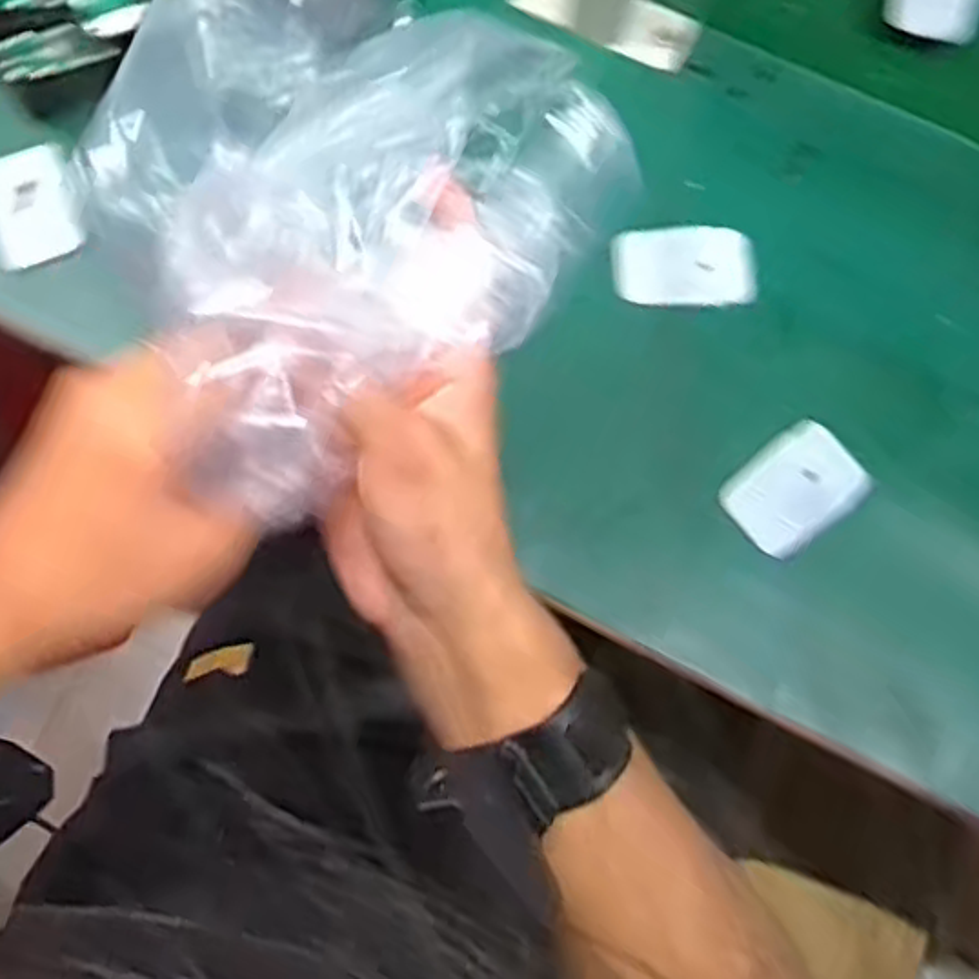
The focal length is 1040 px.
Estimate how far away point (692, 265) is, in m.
0.562
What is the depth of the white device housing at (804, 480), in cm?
54.3
